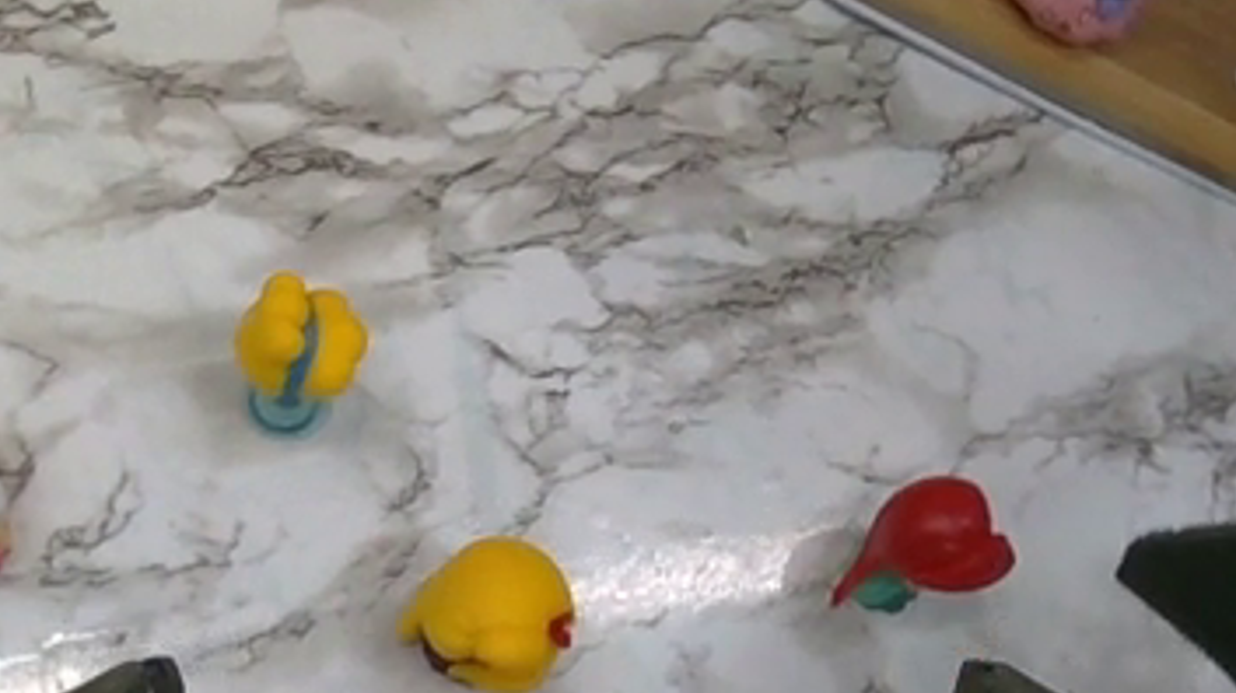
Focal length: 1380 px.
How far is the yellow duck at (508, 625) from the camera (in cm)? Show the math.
Actual span ≈ 3.7 cm
Edge pixels: (443, 567), (555, 667)
Apparent span = √((555 - 443)² + (667 - 567)²) = 150 px
Depth = focal length × actual span / apparent span = 1380 × 3.7 / 150 = 34.0 cm
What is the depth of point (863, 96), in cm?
46.7
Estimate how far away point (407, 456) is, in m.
0.39
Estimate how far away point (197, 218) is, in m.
0.38
